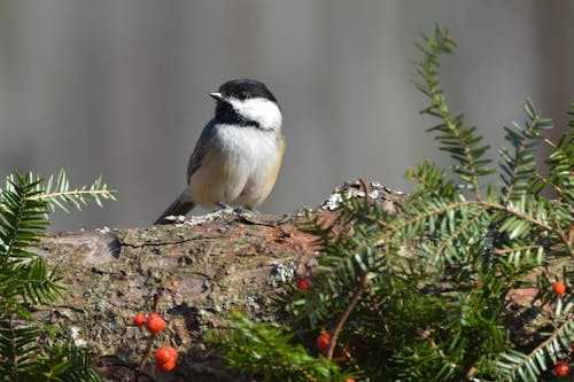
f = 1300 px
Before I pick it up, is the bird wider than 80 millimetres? no
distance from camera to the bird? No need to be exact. about 601 millimetres
